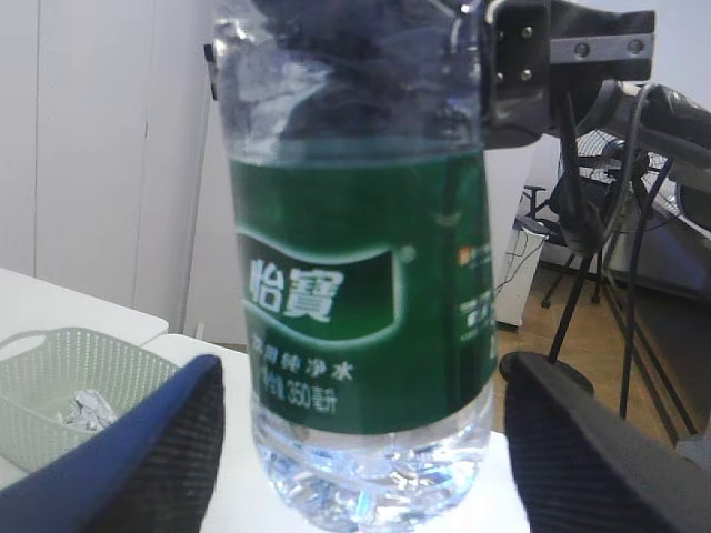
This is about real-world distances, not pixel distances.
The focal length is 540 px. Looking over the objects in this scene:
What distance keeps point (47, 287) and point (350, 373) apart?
1028 millimetres

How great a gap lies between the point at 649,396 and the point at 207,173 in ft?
6.95

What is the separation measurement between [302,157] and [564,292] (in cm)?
371.0

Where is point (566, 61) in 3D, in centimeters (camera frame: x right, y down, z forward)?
(12.4, -11.1, 32.7)

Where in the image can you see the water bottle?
(356, 279)

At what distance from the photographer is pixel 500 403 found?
2.17 meters

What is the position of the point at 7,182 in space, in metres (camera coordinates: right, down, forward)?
(-0.771, -0.145, 1.216)

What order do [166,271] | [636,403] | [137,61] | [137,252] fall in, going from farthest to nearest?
1. [636,403]
2. [166,271]
3. [137,252]
4. [137,61]

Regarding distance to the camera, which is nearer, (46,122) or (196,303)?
(46,122)

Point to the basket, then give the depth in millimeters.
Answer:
[68,379], 685 millimeters

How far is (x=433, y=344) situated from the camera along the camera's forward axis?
10.3 cm

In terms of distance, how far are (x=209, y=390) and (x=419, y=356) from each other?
0.135ft

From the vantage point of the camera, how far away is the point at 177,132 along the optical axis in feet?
5.72

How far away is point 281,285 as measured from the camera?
0.337ft

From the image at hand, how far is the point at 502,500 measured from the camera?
26.09 inches

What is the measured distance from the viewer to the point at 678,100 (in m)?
0.39

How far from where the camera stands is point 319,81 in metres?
0.09

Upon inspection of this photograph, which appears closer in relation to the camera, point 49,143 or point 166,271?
point 49,143

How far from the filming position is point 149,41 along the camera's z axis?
151.9cm
